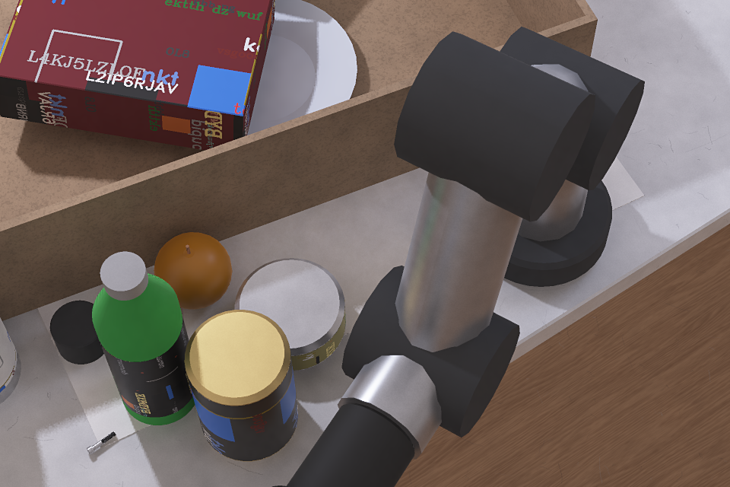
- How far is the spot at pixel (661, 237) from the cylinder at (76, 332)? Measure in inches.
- Approx. 18.6 in
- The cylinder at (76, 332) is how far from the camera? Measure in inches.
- Approx. 43.7 in
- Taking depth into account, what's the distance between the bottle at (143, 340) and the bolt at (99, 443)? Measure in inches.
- Approx. 5.5 in
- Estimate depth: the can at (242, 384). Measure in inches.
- Approx. 39.3 in
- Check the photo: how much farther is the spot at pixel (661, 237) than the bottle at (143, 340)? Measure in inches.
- Approx. 7.6 in
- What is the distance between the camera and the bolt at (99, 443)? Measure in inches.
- Approx. 42.9 in
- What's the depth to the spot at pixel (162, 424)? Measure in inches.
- Approx. 43.4 in
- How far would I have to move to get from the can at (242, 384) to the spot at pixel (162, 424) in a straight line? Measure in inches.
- Approx. 5.2 in
